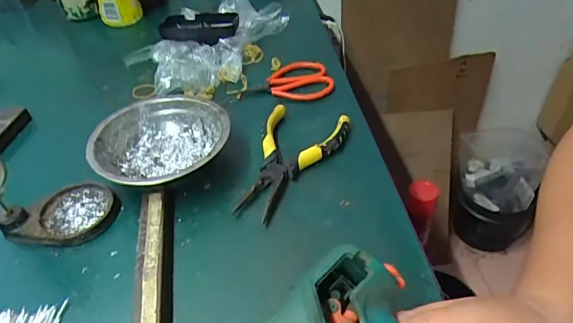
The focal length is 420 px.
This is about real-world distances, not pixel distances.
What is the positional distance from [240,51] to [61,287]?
331 millimetres

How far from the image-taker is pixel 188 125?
434 mm

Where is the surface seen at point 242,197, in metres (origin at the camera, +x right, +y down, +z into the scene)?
(-0.039, 0.032, 0.368)

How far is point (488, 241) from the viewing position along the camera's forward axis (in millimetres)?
1111

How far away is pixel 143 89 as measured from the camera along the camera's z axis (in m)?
0.502

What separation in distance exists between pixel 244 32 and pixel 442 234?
2.658ft

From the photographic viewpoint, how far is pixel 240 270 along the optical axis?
1.057 feet

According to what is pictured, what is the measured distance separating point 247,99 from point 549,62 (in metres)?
0.743

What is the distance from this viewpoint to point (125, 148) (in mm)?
415

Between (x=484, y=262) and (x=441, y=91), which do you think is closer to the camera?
(x=441, y=91)

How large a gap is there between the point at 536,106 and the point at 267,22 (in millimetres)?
741

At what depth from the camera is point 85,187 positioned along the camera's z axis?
0.385 m

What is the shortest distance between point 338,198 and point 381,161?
74 mm

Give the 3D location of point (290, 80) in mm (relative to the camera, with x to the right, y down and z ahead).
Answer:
(4, -94, 481)

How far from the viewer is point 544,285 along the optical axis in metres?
0.240

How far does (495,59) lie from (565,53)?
0.149 m

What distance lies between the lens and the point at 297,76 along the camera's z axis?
0.485 meters

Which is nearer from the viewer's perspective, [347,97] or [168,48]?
[347,97]

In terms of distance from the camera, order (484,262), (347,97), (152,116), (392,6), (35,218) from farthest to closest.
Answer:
1. (484,262)
2. (392,6)
3. (347,97)
4. (152,116)
5. (35,218)

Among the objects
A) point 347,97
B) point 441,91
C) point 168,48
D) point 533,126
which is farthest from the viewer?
point 533,126

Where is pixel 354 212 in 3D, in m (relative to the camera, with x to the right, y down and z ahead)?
(0.059, 0.044, 0.357)

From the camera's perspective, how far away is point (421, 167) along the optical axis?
1.024 metres

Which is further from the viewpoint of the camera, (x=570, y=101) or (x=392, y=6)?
(x=570, y=101)
